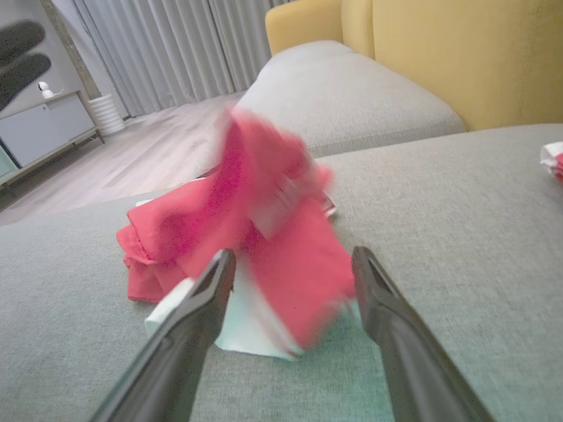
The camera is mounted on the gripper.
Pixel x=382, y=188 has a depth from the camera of 0.9 ft.
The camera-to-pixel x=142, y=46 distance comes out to 11.0 ft.
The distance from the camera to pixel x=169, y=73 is 11.4 ft.
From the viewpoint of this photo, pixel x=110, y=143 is 9.0 ft away.
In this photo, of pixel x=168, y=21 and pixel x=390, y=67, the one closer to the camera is pixel x=390, y=67.
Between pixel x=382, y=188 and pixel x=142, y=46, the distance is 12.8 ft.
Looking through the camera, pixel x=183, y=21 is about 10.5 ft away.
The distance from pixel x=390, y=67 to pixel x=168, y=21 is 9.9 ft.
